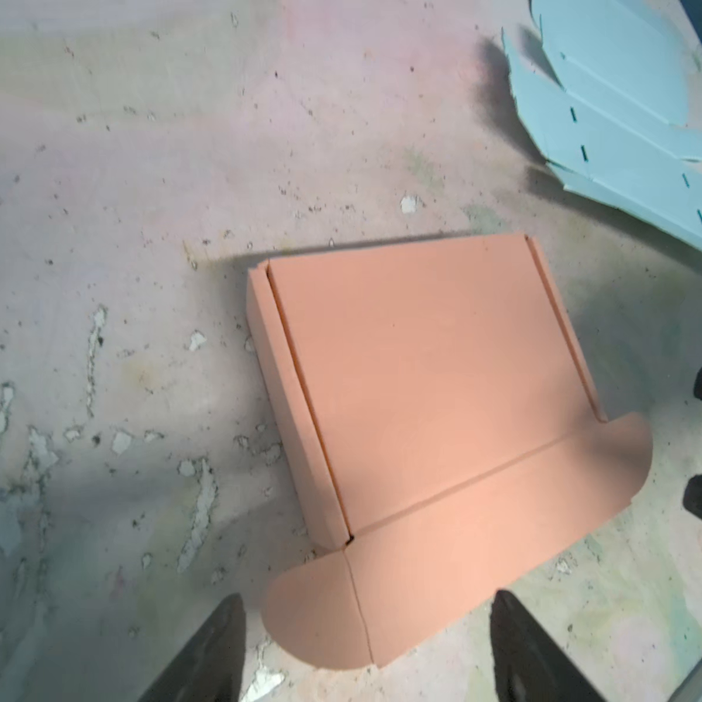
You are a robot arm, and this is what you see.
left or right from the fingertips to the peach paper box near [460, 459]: right
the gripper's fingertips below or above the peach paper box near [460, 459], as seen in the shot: below
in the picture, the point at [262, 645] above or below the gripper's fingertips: below
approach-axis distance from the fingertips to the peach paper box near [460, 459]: 6.8 cm
